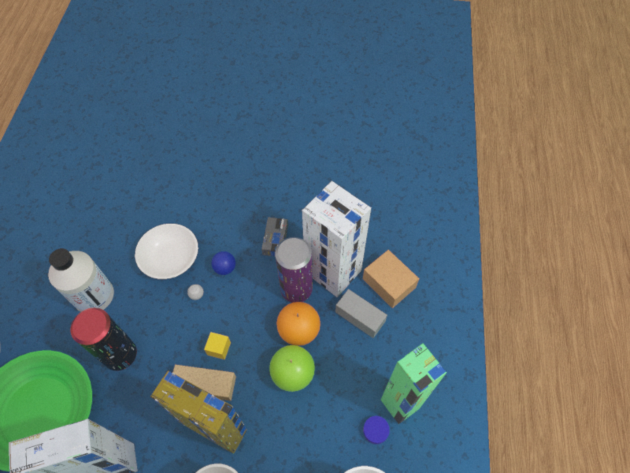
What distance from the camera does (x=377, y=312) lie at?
852 mm

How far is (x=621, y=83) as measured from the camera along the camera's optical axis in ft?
6.394

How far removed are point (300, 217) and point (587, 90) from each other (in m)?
1.464

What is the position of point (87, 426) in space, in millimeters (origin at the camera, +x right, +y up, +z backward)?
(-261, -217, -626)

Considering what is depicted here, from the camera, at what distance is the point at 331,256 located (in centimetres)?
79.2

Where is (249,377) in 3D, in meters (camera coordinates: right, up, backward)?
(-0.101, -0.215, -0.836)

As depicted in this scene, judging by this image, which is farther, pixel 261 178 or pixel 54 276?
pixel 261 178

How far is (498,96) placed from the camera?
6.306 ft

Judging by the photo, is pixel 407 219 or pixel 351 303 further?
pixel 407 219

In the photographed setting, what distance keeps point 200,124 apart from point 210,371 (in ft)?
1.661

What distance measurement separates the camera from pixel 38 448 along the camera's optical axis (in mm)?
614

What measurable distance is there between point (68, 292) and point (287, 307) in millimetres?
327

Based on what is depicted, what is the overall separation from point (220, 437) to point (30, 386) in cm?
35.3

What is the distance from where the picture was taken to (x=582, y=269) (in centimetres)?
159.2

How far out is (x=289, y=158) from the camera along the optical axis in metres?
1.039

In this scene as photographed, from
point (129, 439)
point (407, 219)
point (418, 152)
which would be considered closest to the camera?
point (129, 439)

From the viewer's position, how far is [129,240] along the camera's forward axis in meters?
0.954

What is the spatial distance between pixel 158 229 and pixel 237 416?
0.375 metres

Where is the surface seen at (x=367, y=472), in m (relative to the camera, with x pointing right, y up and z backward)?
(0.067, -0.301, -0.697)

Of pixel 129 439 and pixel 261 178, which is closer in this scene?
pixel 129 439

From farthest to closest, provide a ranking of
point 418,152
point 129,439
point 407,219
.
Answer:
point 418,152, point 407,219, point 129,439

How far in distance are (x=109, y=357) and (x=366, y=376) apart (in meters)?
0.380

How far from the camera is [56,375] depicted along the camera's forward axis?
0.832 metres
